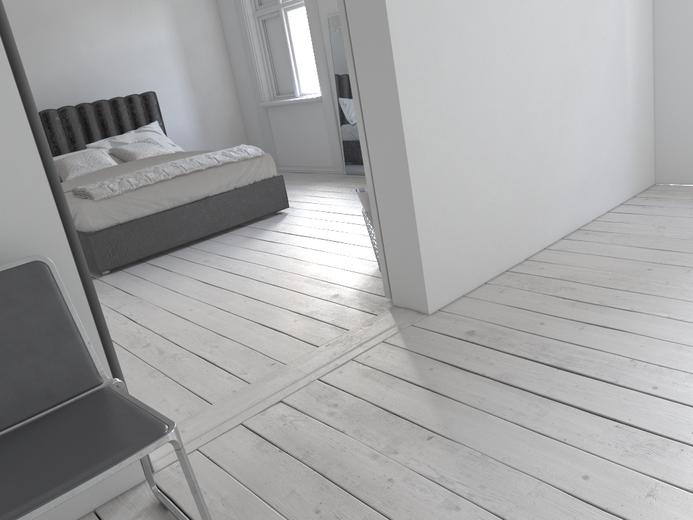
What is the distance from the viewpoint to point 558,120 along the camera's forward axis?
3.14 metres

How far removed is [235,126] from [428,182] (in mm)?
5402

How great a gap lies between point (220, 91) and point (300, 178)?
171 cm

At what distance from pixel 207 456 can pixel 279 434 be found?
240mm

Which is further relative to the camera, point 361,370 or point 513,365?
point 361,370

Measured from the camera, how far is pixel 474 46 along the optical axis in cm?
263

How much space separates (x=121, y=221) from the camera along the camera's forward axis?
4185mm

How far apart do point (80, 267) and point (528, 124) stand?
7.15 feet

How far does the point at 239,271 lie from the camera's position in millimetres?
3747

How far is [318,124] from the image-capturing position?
645cm

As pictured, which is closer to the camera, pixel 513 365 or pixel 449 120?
pixel 513 365

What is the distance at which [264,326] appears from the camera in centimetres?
286

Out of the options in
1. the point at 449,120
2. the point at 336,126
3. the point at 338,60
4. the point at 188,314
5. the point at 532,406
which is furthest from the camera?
the point at 336,126

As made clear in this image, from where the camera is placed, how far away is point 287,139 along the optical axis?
274 inches

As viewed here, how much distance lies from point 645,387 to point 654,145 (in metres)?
2.57

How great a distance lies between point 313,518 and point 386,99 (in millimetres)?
1589

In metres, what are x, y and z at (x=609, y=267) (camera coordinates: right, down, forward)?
(1.23, 0.04, 2.82)

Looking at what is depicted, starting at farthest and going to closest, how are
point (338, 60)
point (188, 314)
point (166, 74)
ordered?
point (166, 74), point (338, 60), point (188, 314)

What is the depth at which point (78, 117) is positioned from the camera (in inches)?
229

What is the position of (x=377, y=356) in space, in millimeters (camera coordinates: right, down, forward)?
(125, 390, 2377)

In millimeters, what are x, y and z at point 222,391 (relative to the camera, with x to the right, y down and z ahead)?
(-479, 516, 2328)

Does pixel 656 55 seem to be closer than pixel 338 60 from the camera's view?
Yes

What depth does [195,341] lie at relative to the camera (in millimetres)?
2824
